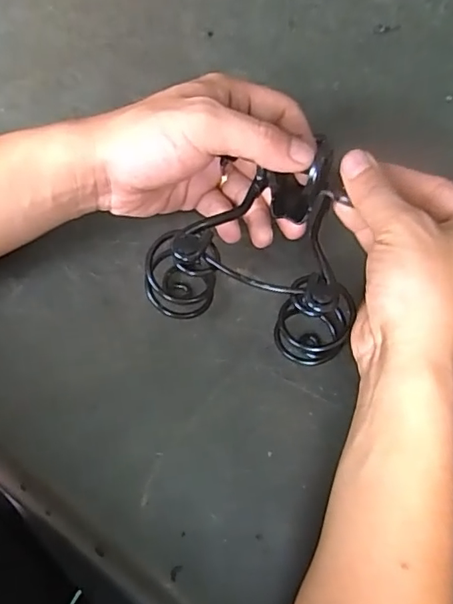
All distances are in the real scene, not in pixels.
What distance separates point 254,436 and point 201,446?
0.034 m

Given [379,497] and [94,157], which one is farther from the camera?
[94,157]

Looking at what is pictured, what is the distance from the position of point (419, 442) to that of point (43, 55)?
400 millimetres

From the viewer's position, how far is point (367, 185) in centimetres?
29.6

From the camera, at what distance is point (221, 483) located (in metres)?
0.300

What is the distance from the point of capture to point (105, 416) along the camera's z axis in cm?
31.6

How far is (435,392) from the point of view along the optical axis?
23.2 centimetres

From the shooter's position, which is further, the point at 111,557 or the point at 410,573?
the point at 111,557

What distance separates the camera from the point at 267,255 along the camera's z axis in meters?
0.370

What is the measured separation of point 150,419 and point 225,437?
49 mm

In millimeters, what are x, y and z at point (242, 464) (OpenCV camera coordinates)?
(10, 104, 305)

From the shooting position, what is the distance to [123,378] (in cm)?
32.8

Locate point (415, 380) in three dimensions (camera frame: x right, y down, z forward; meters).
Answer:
(0.088, 0.038, 0.236)

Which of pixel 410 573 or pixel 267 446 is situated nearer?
pixel 410 573

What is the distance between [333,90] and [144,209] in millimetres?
197

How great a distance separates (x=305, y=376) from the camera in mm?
332

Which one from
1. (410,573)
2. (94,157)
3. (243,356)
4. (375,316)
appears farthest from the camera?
(243,356)

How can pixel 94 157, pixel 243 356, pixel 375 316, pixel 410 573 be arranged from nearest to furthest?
pixel 410 573 < pixel 375 316 < pixel 94 157 < pixel 243 356

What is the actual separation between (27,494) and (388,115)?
384 mm

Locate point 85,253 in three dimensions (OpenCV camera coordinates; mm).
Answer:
(-99, -30, 365)

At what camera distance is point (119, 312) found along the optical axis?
13.78 inches

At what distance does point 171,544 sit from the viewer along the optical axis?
281 millimetres

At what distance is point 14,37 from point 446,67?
13.54 inches
